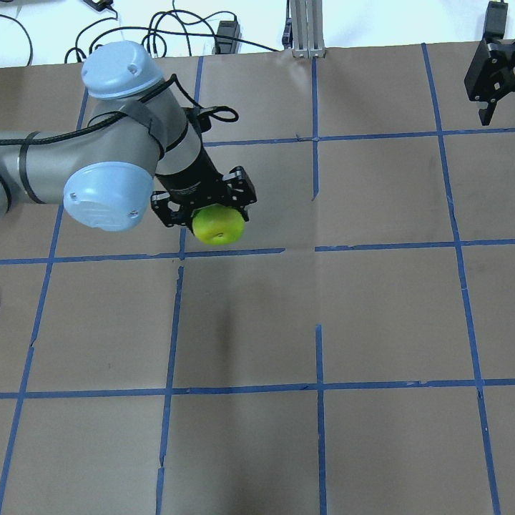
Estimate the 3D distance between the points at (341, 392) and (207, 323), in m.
0.249
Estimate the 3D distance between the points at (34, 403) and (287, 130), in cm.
65.5
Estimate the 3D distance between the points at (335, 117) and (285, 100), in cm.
11.6
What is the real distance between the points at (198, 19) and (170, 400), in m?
0.920
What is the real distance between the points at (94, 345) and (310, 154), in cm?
51.8
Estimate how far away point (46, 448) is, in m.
0.769
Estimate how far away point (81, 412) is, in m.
0.788
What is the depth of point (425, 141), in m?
0.965
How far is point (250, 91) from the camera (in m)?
1.042
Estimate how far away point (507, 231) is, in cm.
87.5
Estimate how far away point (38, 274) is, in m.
0.897
